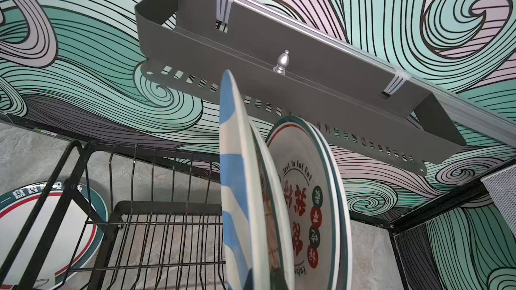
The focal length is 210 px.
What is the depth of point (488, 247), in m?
0.468
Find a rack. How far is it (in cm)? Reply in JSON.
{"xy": [361, 122], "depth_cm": 23.3}
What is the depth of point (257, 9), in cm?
27.0
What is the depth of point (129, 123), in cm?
48.4
